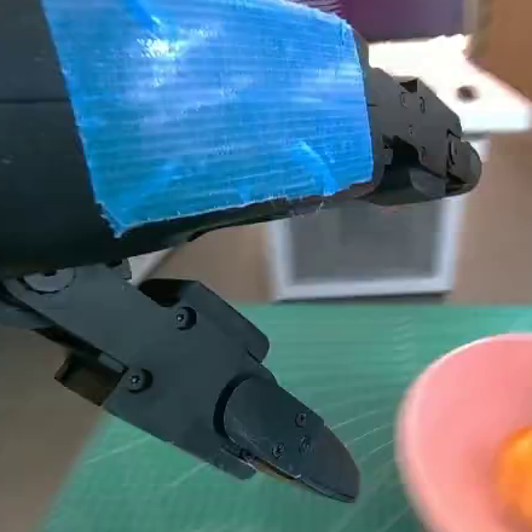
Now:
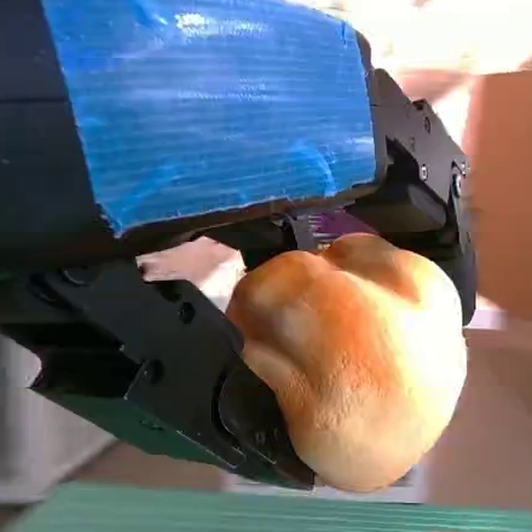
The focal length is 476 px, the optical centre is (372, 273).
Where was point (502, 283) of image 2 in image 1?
[530, 69]
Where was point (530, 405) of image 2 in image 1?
out of view
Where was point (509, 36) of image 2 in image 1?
out of view
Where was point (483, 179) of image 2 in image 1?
out of view
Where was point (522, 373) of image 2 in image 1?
out of view
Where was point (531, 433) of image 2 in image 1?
out of view
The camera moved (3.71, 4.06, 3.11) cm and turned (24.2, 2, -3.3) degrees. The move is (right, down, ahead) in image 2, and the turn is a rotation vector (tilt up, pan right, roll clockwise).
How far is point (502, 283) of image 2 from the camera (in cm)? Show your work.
In image 1: (530, 69)
Lens distortion: small
With the camera's turn undone = (530, 69) rotated by (-24.2, -2, 3.3) degrees = (505, 290)
Disparity in y = 290 - 283 = 7 px, too small to triangulate
Estimated depth: about 351.4 cm
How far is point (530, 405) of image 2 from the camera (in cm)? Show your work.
In image 1: out of view, so can't triangulate
Estimated depth: about 233.4 cm
